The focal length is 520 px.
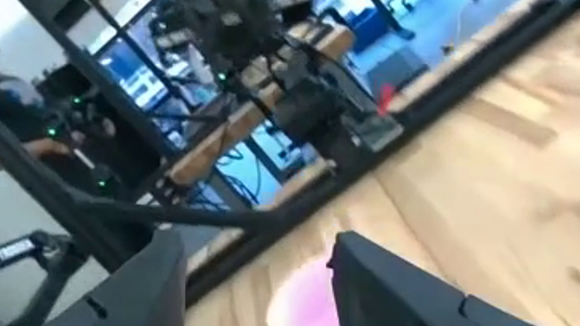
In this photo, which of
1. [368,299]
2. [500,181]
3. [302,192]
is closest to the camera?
[368,299]

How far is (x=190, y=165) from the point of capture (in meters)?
1.786

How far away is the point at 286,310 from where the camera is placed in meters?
0.426

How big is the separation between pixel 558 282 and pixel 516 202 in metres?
0.111

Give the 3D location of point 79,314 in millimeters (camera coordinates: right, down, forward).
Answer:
(-28, 20, 65)

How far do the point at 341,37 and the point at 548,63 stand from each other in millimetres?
1094

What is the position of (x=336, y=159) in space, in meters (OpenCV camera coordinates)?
(0.062, -0.006, 0.745)

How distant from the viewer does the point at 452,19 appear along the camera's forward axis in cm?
391.0

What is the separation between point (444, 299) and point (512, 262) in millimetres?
397

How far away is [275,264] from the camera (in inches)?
27.99

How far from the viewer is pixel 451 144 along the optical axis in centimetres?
65.6

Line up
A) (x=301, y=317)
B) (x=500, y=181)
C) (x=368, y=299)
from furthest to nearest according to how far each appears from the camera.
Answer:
(x=500, y=181)
(x=301, y=317)
(x=368, y=299)

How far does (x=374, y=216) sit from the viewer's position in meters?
0.641

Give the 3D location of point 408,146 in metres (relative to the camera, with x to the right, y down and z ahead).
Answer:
(0.157, -0.023, 0.732)

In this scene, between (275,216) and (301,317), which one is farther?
(275,216)

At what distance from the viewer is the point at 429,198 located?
0.594 m

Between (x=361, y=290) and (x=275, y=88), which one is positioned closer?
(x=361, y=290)

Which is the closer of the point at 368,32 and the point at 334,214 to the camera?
the point at 334,214

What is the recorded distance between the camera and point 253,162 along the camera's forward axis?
213.9 cm

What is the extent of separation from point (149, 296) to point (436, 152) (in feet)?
2.055

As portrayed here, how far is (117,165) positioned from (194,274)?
1240mm

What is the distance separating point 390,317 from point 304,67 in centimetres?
62.8

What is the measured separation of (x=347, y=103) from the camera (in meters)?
0.758
